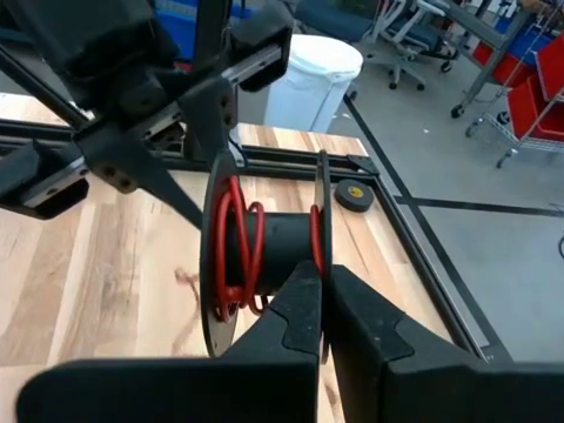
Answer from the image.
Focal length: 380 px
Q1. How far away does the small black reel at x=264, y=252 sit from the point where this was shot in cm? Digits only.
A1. 12

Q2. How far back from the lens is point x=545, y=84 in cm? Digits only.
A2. 261

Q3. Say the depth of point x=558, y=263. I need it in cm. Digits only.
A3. 215

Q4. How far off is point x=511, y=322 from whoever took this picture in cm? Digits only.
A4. 172

